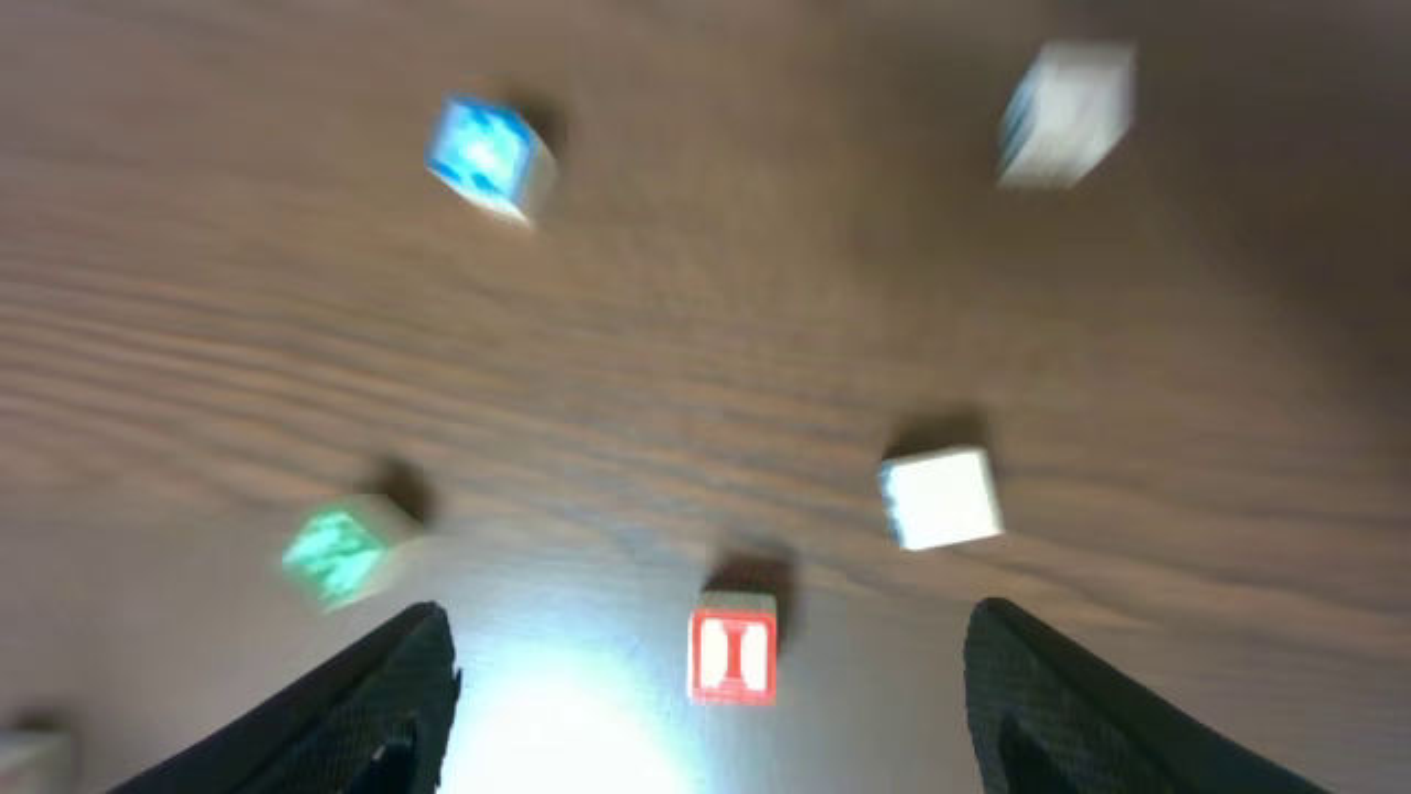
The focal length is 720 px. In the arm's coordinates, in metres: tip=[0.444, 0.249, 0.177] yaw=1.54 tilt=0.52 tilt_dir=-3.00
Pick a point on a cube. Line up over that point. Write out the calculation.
Cube: pixel (488, 155)
Going straight down, the gripper lands at: (750, 525)
Error right in the picture ≈ -0.094 m
Error up in the picture ≈ 0.137 m
Picture right, in the arm's axes = (cos(yaw), sin(yaw)) = (cos(1.54), sin(1.54)) = (0.031, 1.000)
Picture up, in the arm's axes = (-sin(yaw), cos(yaw)) = (-1.000, 0.031)
Move = error right × picture right + error up × picture up = -0.094 × (0.031, 1.000) + 0.137 × (-1.000, 0.031) = (-0.140, -0.090) m
Target = tip + move = (0.444, 0.249) + (-0.140, -0.090) = (0.304, 0.159) m
Distance to move = √((-0.140)² + (-0.090)²) = 0.166 m
Already lined up (within 0.02 m)? 0.166 ≥ 0.02, so no
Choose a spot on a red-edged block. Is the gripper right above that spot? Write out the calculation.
Red-edged block: pixel (733, 618)
Going straight down, the gripper lands at: (750, 525)
Error right in the picture ≈ -0.004 m
Error up in the picture ≈ -0.029 m
Picture right, in the arm's axes = (cos(yaw), sin(yaw)) = (cos(1.54), sin(1.54)) = (0.031, 1.000)
Picture up, in the arm's axes = (-sin(yaw), cos(yaw)) = (-1.000, 0.031)
Move = error right × picture right + error up × picture up = -0.004 × (0.031, 1.000) + (-0.029) × (-1.000, 0.031) = (0.029, -0.005) m
Target = tip + move = (0.444, 0.249) + (0.029, -0.005) = (0.473, 0.244) m
Distance to move = √(0.029² + (-0.005)²) = 0.029 m
Lined up (within 0.02 m)? 0.029 ≥ 0.02, so no
